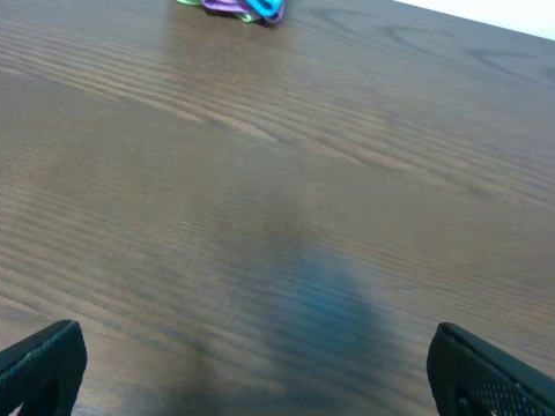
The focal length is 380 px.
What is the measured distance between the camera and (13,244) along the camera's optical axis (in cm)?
21.3

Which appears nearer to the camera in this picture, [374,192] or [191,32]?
[374,192]

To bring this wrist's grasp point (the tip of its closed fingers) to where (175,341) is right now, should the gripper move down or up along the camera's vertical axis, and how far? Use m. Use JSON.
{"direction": "down", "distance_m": 0.038}

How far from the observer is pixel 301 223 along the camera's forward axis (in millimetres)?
263

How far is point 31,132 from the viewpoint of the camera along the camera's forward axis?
0.267m

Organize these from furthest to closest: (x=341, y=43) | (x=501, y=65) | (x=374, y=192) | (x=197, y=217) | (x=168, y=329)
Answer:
(x=501, y=65) > (x=341, y=43) > (x=374, y=192) > (x=197, y=217) > (x=168, y=329)

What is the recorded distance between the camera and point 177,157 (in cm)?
27.9

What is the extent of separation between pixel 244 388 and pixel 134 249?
0.104m

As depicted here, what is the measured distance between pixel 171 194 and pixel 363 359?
160 mm

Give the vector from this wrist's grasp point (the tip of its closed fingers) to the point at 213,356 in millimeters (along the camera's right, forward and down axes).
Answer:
(-27, 104, 46)

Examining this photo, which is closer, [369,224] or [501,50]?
[369,224]

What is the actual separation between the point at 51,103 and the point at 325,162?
0.741 feet

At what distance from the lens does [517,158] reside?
0.356m

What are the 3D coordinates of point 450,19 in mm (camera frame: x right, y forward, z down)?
(237, 528, -260)

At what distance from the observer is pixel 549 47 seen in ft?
1.717

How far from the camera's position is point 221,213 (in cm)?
25.6

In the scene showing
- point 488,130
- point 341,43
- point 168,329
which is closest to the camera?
point 168,329

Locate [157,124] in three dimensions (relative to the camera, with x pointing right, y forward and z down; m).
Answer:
(-0.097, 0.297, -0.068)

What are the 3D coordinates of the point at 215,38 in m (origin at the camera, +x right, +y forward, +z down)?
(-0.065, 0.390, -0.178)

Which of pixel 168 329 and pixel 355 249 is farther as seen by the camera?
pixel 355 249

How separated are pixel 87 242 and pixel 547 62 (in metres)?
0.570

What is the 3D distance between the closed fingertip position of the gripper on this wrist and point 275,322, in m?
0.126

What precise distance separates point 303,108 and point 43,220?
0.754 ft

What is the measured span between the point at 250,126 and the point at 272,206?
8.5cm

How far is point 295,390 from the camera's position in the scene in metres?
0.197

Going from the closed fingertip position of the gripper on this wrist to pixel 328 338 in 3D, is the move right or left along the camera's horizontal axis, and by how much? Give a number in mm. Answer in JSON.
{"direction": "right", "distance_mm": 36}

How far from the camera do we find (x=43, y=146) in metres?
0.262
